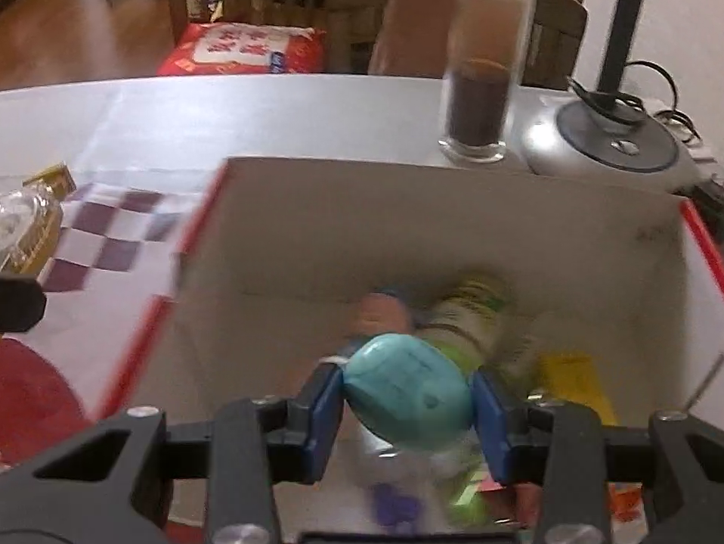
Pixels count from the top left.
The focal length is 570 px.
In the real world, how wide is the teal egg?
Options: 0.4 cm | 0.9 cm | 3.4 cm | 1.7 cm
3.4 cm
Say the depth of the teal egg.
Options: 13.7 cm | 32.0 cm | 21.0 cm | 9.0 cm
13.7 cm
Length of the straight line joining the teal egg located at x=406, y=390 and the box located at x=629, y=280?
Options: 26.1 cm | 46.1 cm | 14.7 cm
26.1 cm
